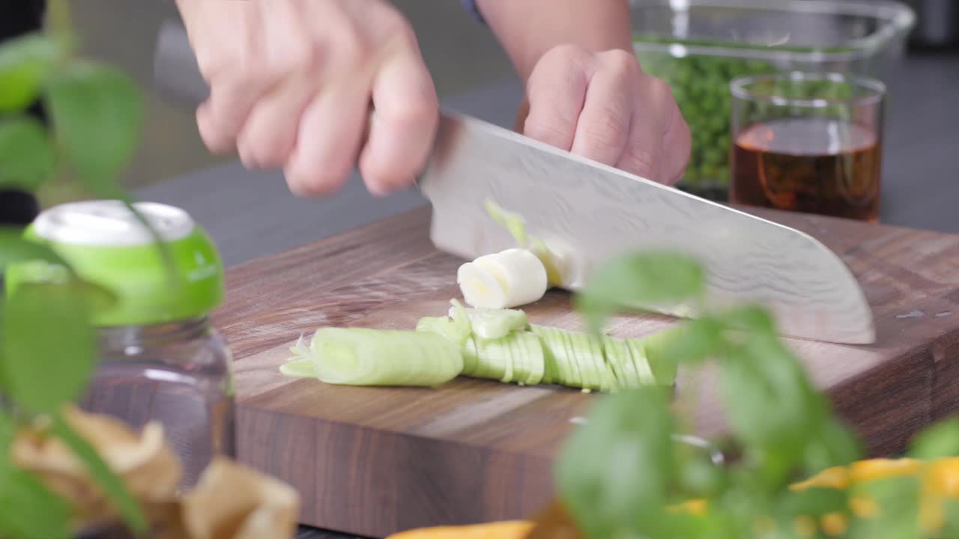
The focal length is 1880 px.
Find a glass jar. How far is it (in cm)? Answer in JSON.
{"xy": [150, 321], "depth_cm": 50.3}
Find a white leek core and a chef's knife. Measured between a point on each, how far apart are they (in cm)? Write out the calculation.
White leek core: pixel (503, 279), depth ≈ 78.1 cm
Chef's knife: pixel (603, 218), depth ≈ 78.1 cm
Offset in the image plane ≈ 4.9 cm
Depth offset = 78.1 − 78.1 = 0.0 cm
Distance = √(offset in the image plane² + depth offset²) = √(4.9² + 0.0²) = 4.9 cm
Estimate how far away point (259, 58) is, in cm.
78.5
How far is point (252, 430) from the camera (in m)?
0.656
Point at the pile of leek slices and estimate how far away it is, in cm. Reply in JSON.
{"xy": [482, 354], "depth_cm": 69.9}
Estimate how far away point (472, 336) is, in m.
0.714
